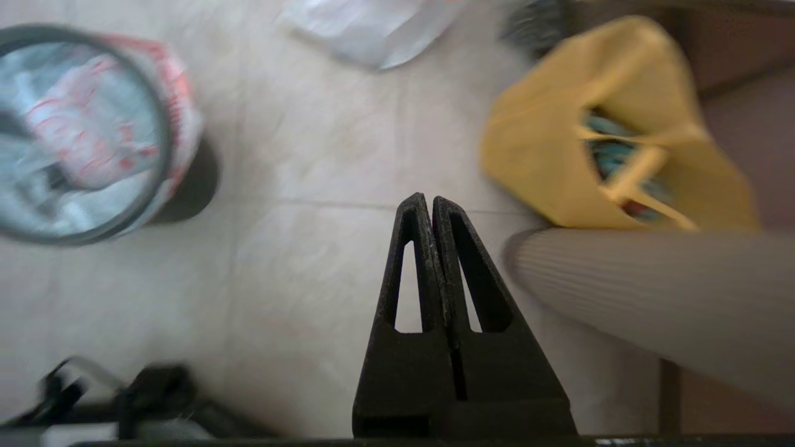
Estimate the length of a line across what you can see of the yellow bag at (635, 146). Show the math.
Physical span ≈ 28.6 cm
Edges: (525, 202), (699, 114)
Span in pixels = √((699 - 525)² + (202 - 114)²) = 195 px
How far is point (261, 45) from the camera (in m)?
0.747
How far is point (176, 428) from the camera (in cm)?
48.8
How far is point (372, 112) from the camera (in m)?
0.763
